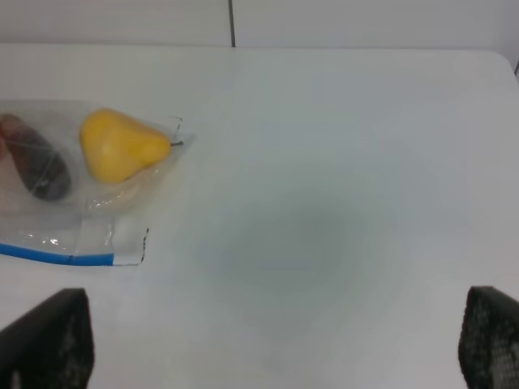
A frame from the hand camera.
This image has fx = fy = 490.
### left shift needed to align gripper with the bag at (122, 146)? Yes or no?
Yes

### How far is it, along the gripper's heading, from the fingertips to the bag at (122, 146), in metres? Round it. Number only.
0.38

